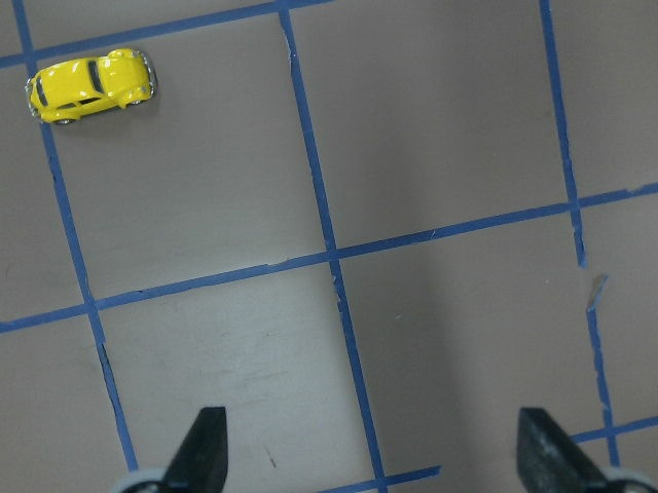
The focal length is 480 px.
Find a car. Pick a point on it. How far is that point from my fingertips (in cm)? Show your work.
Where the fingertips would meet: at (368, 418), depth: about 16.0 cm
Car: at (72, 89), depth: about 41.0 cm
Ahead = object depth - fingertip depth = 41.0 - 16.0 = 25.0 cm
Right of the fingertips: about -23.7 cm
Down from the fingertips: about -19.3 cm
Distance = sqrt(ahead^2 + right^2 + down^2) = sqrt(25.0^2 + (-23.7)^2 + (-19.3)^2) = 39.5 cm
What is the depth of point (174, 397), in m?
0.47
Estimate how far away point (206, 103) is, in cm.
44.7
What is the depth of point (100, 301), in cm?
46.2
